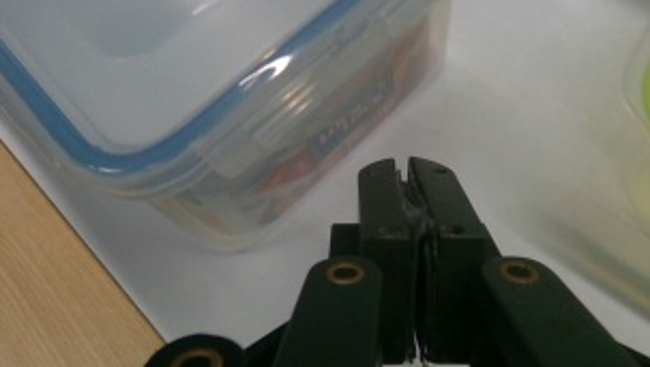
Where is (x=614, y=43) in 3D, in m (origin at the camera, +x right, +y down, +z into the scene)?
(0.110, -0.053, 0.166)

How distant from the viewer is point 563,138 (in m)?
0.155

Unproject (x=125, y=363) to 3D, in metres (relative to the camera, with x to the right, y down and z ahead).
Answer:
(-0.064, 0.058, 0.156)

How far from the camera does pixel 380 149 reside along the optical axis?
0.549 feet

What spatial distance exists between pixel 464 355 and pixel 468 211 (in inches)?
0.96

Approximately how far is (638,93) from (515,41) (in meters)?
0.048

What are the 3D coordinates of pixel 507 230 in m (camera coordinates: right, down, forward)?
(0.059, 0.015, 0.146)

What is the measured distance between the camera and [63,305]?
0.170 metres

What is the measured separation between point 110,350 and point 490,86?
16.0cm

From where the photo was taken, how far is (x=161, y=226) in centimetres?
17.1

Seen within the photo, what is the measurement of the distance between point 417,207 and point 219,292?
0.091m

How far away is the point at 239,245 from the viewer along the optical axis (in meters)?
0.163

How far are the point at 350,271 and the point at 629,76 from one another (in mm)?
147

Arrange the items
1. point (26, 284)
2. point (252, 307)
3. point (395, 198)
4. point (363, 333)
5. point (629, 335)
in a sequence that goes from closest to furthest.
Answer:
point (363, 333)
point (395, 198)
point (629, 335)
point (252, 307)
point (26, 284)

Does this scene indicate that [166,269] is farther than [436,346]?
Yes

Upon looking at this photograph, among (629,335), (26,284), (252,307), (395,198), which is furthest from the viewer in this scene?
(26,284)

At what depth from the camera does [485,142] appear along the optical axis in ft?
0.525

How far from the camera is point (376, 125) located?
0.170 m

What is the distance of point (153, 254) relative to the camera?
0.168 m

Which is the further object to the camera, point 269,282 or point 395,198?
point 269,282

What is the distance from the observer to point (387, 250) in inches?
3.06

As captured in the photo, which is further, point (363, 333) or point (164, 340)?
point (164, 340)

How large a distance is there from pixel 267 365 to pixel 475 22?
0.543 feet
